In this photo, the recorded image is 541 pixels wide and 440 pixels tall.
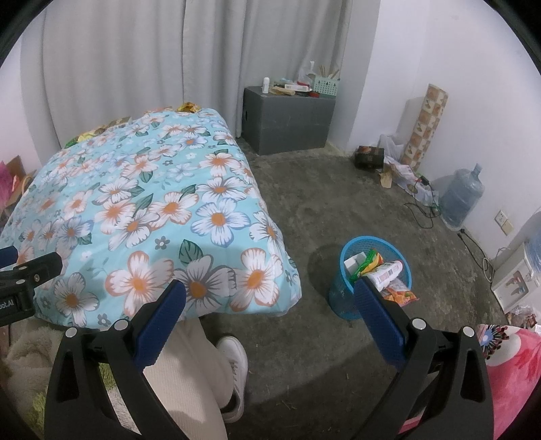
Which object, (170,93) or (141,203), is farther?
(170,93)

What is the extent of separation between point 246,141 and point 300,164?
16.97 inches

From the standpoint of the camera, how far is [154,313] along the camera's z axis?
0.07 meters

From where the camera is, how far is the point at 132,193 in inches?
10.03

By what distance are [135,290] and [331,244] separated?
2.661 ft

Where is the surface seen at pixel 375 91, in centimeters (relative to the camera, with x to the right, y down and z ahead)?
(76.3, -93.6, 111.4)

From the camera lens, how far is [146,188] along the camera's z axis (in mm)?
263

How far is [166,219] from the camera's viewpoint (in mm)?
226

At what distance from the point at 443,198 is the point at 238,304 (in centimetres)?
155.8

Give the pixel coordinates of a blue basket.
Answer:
(375, 281)

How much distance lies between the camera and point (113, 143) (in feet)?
1.20

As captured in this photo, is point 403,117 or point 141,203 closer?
point 141,203

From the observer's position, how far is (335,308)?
637 millimetres

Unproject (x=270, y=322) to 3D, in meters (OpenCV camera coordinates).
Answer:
(0.007, 0.326, 0.630)

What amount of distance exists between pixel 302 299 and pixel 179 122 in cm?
67.0

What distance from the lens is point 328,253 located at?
83.5cm

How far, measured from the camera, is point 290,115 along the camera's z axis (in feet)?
3.85

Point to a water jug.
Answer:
(462, 196)

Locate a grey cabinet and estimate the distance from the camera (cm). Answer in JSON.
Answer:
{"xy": [287, 122], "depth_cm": 120.2}

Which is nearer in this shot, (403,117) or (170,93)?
(170,93)
